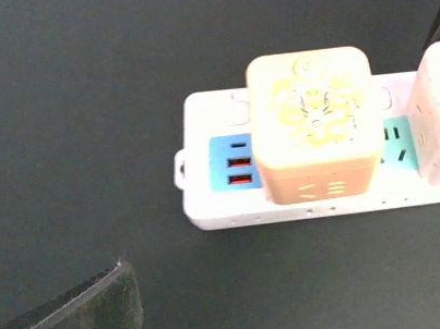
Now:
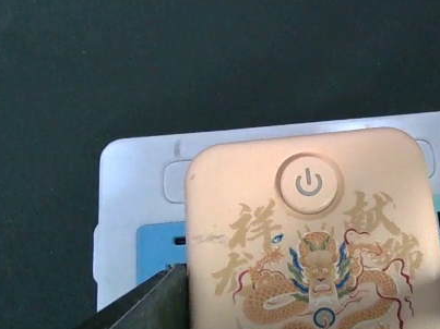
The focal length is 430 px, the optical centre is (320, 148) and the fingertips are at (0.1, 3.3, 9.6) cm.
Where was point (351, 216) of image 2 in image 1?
[329, 81]
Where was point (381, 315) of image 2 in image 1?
[345, 122]
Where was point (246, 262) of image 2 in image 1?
[279, 101]
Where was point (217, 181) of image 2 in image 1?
[262, 69]
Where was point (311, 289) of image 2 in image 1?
[310, 112]
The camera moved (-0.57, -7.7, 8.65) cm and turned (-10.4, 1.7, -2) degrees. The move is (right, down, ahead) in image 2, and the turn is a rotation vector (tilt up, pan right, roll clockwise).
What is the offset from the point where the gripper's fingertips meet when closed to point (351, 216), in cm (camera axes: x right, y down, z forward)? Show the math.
In image 1: (329, 81)
Lens distortion: small
Corrected for the turn = (329, 81) rotated by (10.4, -1.7, 2) degrees = (320, -2)
Parallax in y = -2 - 216 = -218 px
Pixels from centre = -2 - 148 = -150 px
Depth = (focal length * move down - pixels from centre * move ahead) / parallax = (430 * (-7.7) - (-150) * 8.65) / (-218) = (-3311 - (-1297.5)) / (-218) = -2013.5 / (-218) = 9.2 cm
Right of the camera = (x - centre x) * depth / focal length = (351 - 320) * 9.2 / 430 = 0.7 cm
Down from the camera = (y - centre y) * depth / focal length = (216 - 148) * 9.2 / 430 = 1.5 cm
From the fingertips = (right, down, depth) - fingertips = (0.7, 1.5, 9.2) - (0.1, 3.3, 9.6) = (0.6, -1.8, -0.4) cm
Would the fingertips close on that exact spot? no
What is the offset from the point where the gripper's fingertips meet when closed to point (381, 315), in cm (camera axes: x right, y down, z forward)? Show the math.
In image 1: (345, 122)
Lens distortion: small
Corrected for the turn = (345, 122) rotated by (10.4, -1.7, 2) degrees = (335, 43)
Parallax in y = 43 - 315 = -272 px
Pixels from centre = 43 - 148 = -105 px
Depth = (focal length * move down - pixels from centre * move ahead) / parallax = (430 * (-7.7) - (-105) * 8.65) / (-272) = (-3311 - (-908.25)) / (-272) = -2402.75 / (-272) = 8.8 cm
Right of the camera = (x - centre x) * depth / focal length = (381 - 320) * 8.8 / 430 = 1.2 cm
Down from the camera = (y - centre y) * depth / focal length = (315 - 148) * 8.8 / 430 = 3.4 cm
From the fingertips = (right, down, depth) - fingertips = (1.2, 3.4, 8.8) - (0.1, 3.3, 9.6) = (1.1, 0.1, -0.8) cm
Would the fingertips close on that exact spot? yes
